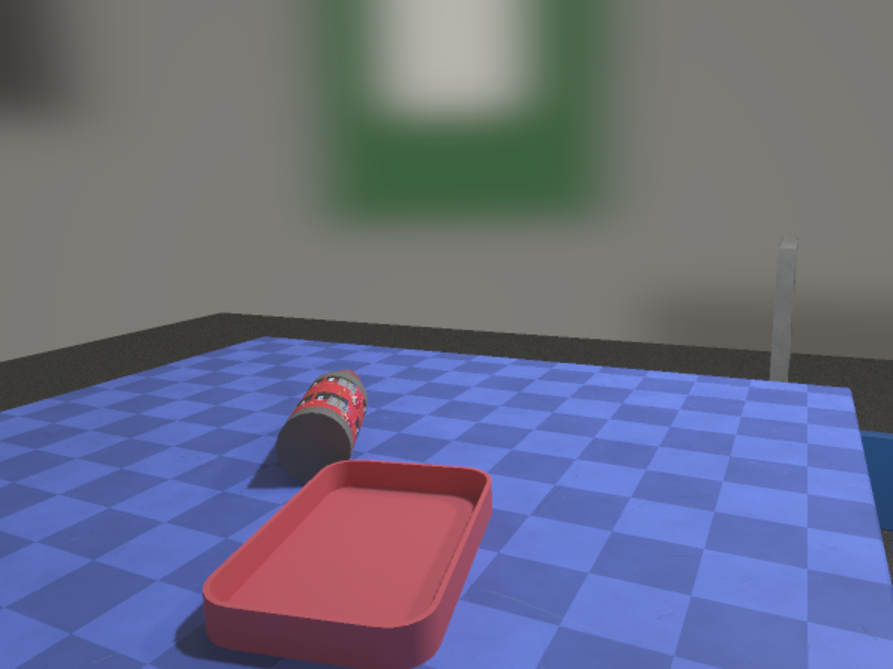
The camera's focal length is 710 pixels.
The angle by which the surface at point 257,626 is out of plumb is 0 deg.
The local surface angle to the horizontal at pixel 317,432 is 90 deg.
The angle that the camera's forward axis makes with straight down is 79 deg.
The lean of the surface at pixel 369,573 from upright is 90 deg.
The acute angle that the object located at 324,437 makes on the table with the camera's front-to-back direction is 0 deg.
